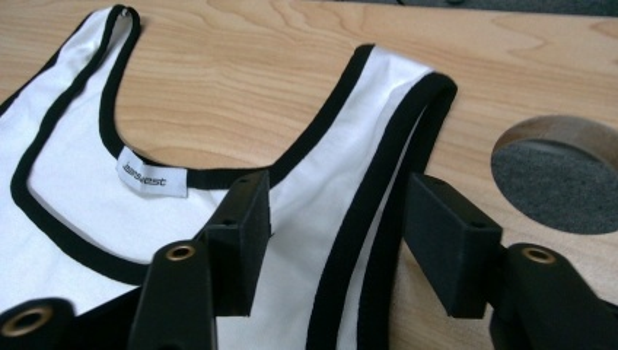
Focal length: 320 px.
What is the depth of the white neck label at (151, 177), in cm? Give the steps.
True span ~ 1.6 cm
Edge pixels: (145, 196), (156, 166)
Span in pixels = sqrt((156 - 145)**2 + (196 - 166)**2) = 32 px
Distance from the camera = focal length * true span / span in pixels = 320 * 1.6 / 32 = 16.0 cm
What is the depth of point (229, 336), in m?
0.108
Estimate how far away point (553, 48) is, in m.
0.144
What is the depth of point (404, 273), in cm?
11.4
